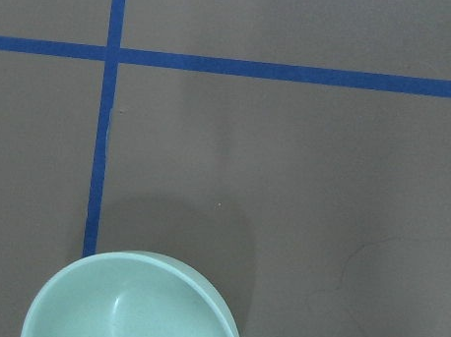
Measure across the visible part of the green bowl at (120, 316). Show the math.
True span ≈ 12.2 cm
Edge pixels: (27, 317), (231, 317)
Span in pixels = 231 - 27 = 204 px
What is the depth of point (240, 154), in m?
0.30
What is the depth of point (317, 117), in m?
0.29
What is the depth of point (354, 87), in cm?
28.3
